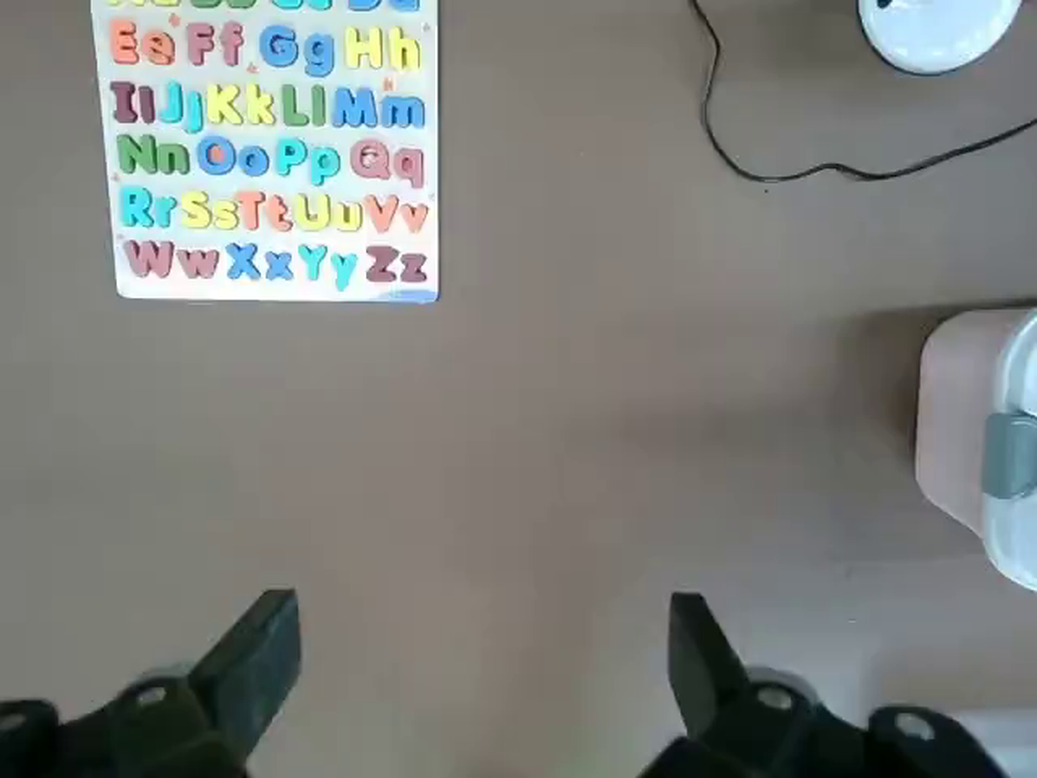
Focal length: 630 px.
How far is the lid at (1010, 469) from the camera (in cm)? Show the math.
Real span ~ 18.5 cm
Edges: (1010, 337), (1010, 577)
Apparent span = 577 - 337 = 240 px
Depth = focal length * real span / apparent span = 630 * 18.5 / 240 = 48.6 cm
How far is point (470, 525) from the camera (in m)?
0.633
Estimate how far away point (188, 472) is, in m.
0.620
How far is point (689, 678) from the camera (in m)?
0.121
